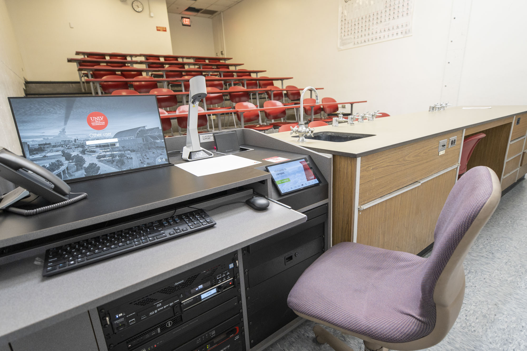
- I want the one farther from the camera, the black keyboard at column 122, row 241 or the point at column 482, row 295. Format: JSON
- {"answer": "point at column 482, row 295"}
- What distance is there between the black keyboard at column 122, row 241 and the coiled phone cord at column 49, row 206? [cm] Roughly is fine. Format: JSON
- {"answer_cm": 21}
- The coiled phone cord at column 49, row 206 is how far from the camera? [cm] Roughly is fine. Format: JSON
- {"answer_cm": 79}
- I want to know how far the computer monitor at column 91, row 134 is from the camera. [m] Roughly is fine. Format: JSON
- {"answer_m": 1.00}
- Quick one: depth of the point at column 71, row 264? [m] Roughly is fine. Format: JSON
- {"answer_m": 0.70}
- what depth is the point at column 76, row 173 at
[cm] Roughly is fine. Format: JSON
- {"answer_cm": 98}
